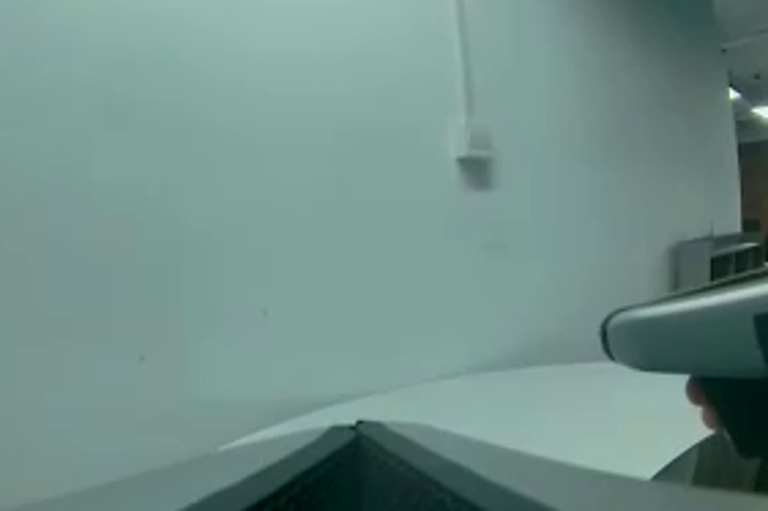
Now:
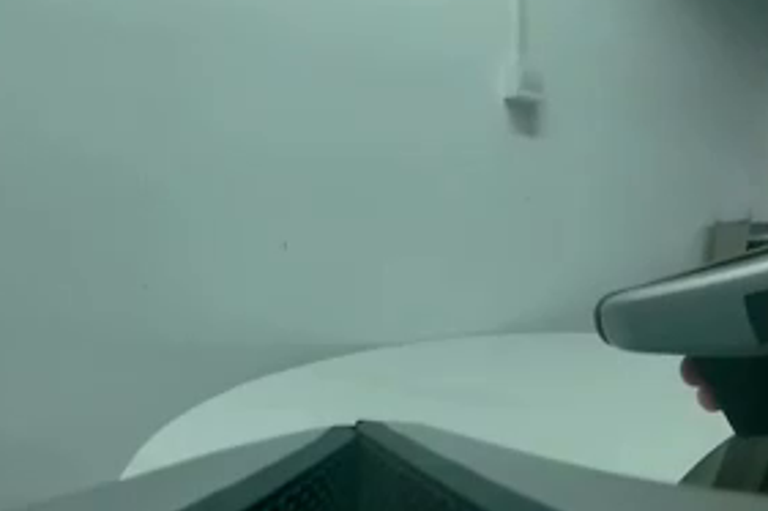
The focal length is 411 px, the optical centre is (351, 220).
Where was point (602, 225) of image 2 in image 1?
[560, 262]
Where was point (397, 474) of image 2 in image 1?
on the gripper
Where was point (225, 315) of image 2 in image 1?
[210, 376]
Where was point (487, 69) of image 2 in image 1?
[438, 131]
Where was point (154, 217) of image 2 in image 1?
[140, 291]
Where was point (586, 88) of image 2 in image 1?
[533, 137]
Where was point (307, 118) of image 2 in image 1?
[273, 193]
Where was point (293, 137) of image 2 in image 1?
[262, 211]
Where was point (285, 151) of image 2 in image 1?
[255, 224]
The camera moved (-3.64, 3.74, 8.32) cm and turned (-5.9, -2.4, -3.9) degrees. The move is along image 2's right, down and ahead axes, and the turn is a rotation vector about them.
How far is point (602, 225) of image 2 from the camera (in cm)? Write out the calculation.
In image 1: (560, 262)
Lens distortion: too large to triangulate
Depth by eye ≈ 105.4 cm
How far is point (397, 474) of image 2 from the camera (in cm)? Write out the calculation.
In image 1: it moves with the camera, so can't triangulate
Depth by eye ≈ 8.4 cm
